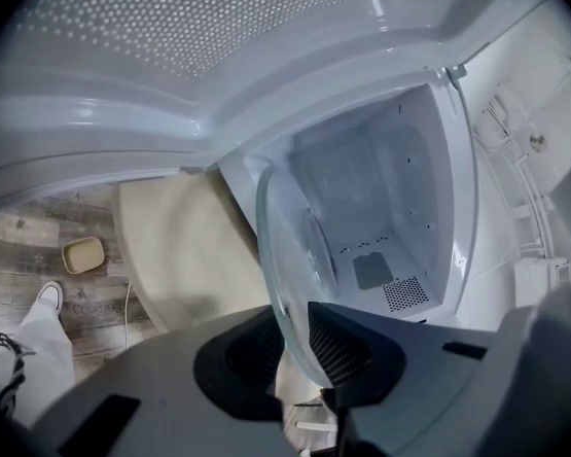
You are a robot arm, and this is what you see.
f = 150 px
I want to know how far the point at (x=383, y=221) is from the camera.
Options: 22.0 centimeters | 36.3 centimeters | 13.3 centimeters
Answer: 36.3 centimeters
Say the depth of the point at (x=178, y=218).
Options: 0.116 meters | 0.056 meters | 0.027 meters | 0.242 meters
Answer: 0.116 meters
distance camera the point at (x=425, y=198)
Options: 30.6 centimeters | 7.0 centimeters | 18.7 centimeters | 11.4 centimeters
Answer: 18.7 centimeters
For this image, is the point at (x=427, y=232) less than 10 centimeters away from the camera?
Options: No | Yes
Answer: No
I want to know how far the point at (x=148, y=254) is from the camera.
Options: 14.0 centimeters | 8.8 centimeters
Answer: 8.8 centimeters
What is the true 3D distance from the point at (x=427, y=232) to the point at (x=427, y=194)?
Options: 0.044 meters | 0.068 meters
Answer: 0.068 meters
